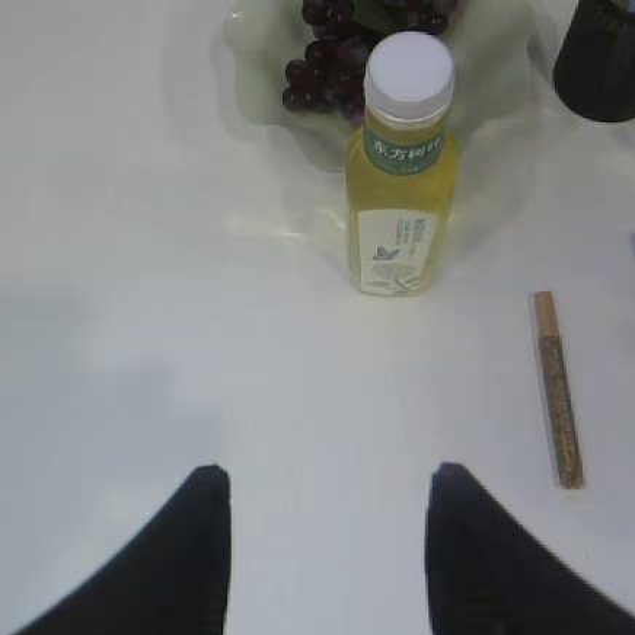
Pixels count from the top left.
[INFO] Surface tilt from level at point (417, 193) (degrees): 64 deg
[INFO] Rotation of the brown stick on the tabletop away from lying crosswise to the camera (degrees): 88 deg
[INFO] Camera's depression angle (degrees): 69 deg
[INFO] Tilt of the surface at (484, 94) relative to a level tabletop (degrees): 51 deg
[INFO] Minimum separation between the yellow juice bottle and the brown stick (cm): 7.3 cm
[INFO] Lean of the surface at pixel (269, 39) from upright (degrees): 42 deg
